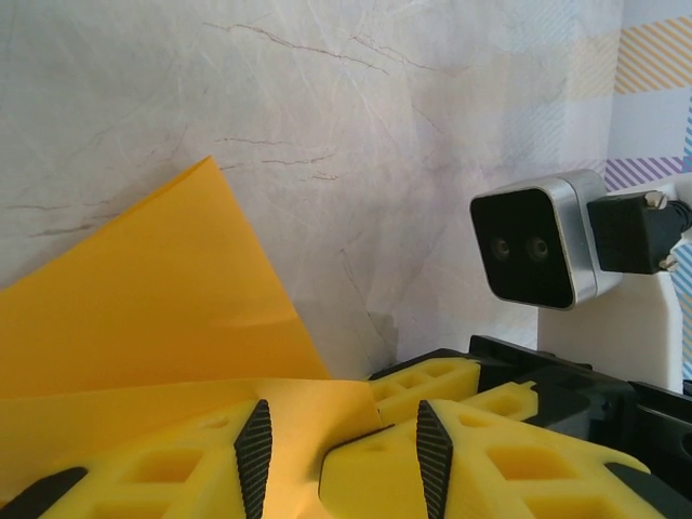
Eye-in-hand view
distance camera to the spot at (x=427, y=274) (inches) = 7.4
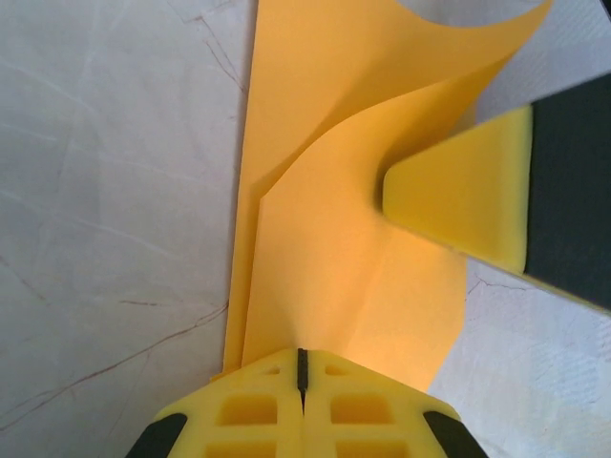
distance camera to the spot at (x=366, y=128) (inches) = 3.8
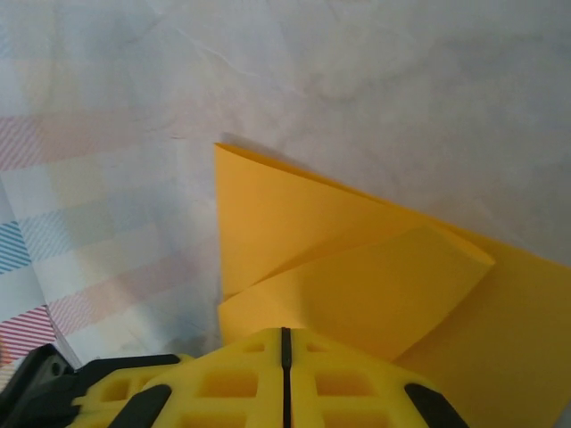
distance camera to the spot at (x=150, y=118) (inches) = 5.3
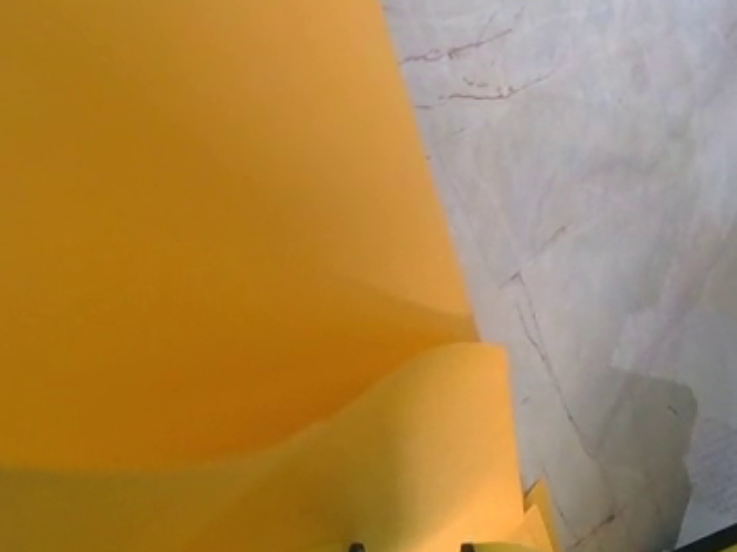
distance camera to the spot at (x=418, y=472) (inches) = 3.7
